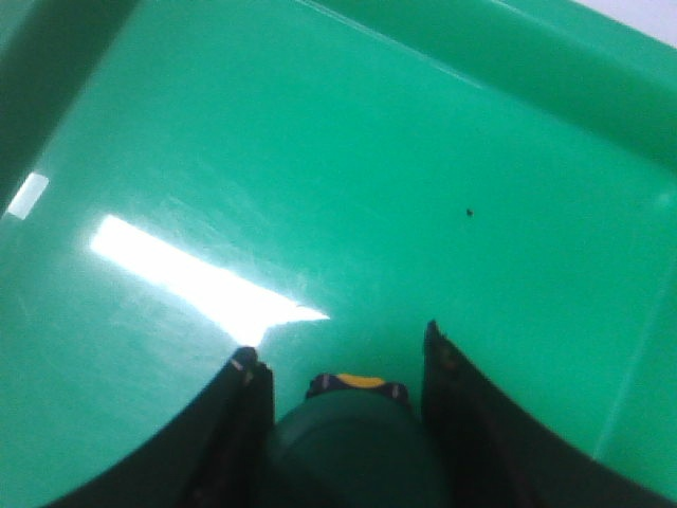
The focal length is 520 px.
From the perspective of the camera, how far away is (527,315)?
0.604ft

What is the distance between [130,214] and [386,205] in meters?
0.091

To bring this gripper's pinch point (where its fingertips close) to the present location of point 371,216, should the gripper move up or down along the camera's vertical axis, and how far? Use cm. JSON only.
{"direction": "up", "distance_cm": 4.1}

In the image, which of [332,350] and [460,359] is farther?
[332,350]

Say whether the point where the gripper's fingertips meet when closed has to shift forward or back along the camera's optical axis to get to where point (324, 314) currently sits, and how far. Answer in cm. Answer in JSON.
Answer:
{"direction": "forward", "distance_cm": 6.5}

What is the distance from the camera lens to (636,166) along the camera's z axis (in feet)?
0.640

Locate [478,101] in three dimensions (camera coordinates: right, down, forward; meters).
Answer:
(0.055, -0.054, 0.200)

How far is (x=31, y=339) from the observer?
0.576ft

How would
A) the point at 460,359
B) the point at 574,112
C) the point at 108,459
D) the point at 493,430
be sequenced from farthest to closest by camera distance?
the point at 574,112
the point at 108,459
the point at 460,359
the point at 493,430

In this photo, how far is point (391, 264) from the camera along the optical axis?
0.611 ft

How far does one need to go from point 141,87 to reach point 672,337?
20.4cm

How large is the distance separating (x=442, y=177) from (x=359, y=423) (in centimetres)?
11.7

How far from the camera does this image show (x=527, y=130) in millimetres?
199

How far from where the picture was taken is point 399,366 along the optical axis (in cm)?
17.9

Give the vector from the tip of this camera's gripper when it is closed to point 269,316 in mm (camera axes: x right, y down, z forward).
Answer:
(-26, -6, 64)

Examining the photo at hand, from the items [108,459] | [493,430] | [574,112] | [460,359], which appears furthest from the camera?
[574,112]

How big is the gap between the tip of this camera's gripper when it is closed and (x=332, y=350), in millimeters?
63

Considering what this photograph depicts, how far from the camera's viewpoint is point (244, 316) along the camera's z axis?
0.592 ft

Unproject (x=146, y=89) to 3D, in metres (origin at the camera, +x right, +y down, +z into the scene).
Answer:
(-0.070, -0.056, 0.195)

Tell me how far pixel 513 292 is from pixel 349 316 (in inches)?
2.32

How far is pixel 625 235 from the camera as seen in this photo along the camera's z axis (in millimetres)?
192

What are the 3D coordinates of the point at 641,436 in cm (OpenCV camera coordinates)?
(9.6, 6.1, 16.4)

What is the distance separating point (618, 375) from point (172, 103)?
186 millimetres

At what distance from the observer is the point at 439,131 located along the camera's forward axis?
0.646 feet

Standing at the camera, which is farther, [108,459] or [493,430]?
[108,459]

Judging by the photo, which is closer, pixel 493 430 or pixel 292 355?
pixel 493 430

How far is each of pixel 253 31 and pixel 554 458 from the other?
18.2 centimetres
